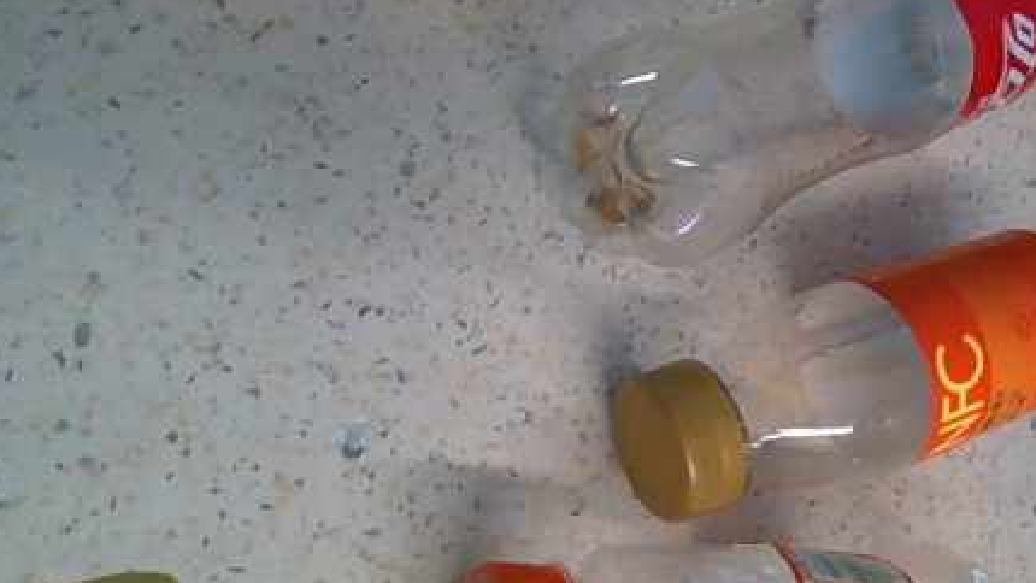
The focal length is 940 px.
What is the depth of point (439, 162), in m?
0.25
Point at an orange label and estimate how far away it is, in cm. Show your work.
Location: (1003, 309)
Edges: (966, 246), (1027, 411)
Apparent span = √((1027 - 966)² + (411 - 246)²) = 176 px
Actual span ≈ 5.2 cm
Distance = focal length × actual span / apparent span = 940 × 5.2 / 176 = 27.8 cm
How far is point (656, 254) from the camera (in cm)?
23.9
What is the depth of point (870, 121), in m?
0.27
